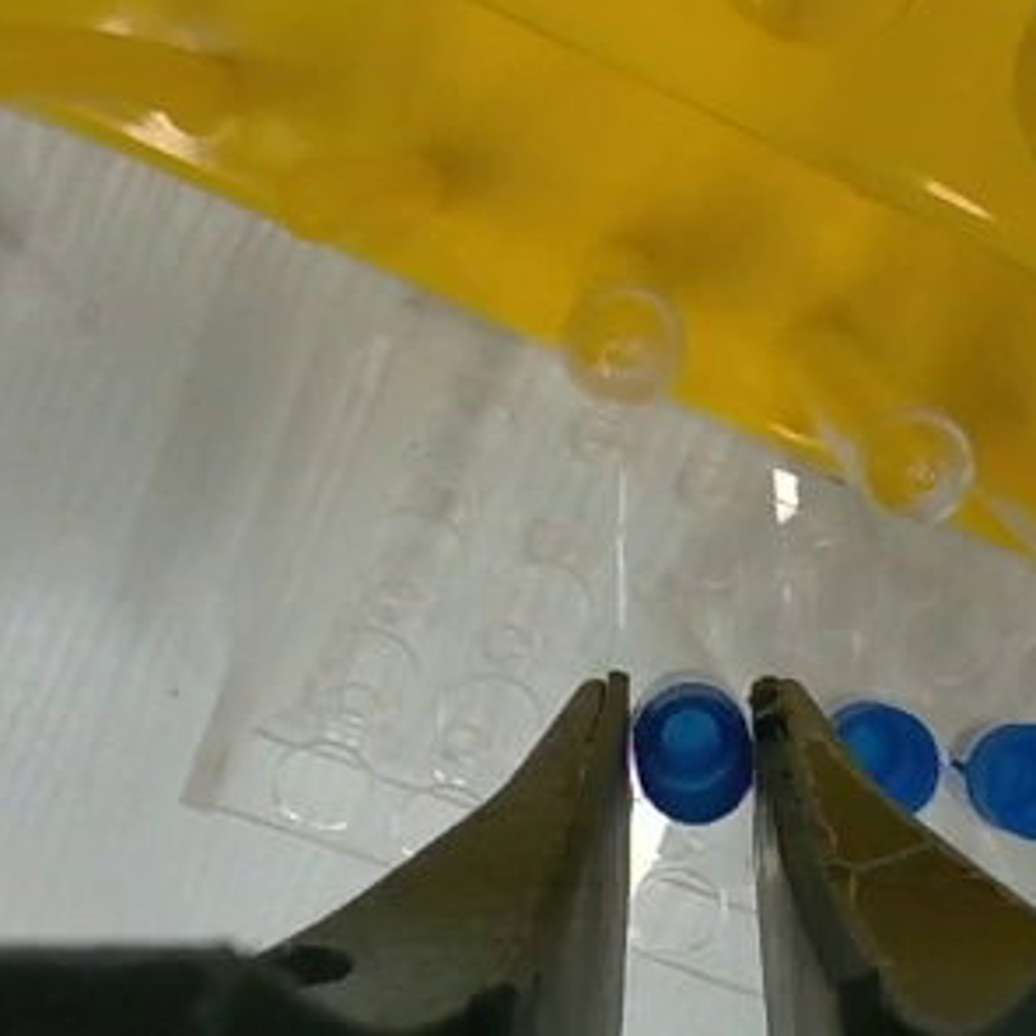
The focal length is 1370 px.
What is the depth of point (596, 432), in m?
0.222
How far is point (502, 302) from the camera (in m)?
0.204
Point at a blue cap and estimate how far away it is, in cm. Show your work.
Location: (1027, 771)
Endpoints: (1025, 726), (1025, 838)
Size in pixels = 838 − 726 = 112 px
Actual size ≈ 1.3 cm
Depth = focal length × actual size / size in pixels = 1370 × 1.3 / 112 = 15.9 cm
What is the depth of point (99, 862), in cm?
23.7
